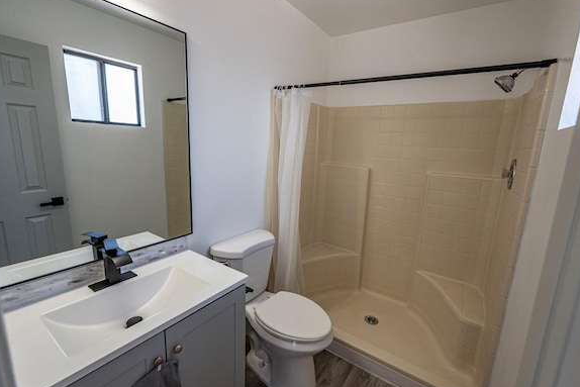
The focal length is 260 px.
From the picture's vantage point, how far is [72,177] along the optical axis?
1.06 meters

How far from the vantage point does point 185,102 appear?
4.41ft

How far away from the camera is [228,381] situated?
1193 mm

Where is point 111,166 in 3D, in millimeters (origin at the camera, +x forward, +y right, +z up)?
(1165, -784, 121)

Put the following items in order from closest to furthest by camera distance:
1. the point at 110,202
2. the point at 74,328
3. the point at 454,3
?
the point at 74,328 < the point at 110,202 < the point at 454,3

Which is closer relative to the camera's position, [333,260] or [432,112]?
[432,112]

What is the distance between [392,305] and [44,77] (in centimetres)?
267

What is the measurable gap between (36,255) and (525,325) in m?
2.05

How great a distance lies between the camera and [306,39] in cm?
208

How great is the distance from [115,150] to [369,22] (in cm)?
204

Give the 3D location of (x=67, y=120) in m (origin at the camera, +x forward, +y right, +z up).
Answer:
(1.02, -0.85, 0.28)

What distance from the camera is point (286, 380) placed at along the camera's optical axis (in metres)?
1.51

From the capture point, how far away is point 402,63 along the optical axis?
2073 mm

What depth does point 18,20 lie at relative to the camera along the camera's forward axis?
89cm

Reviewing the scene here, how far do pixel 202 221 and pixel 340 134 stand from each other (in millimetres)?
1557

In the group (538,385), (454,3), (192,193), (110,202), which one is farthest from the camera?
(454,3)

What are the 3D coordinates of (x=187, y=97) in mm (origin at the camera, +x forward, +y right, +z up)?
(1349, -526, 497)

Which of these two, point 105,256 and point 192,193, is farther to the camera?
point 192,193

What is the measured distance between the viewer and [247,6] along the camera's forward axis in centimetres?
156

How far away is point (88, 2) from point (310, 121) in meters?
1.66

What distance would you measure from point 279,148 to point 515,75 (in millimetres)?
1383

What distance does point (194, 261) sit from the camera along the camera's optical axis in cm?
132

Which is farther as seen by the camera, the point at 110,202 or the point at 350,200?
the point at 350,200
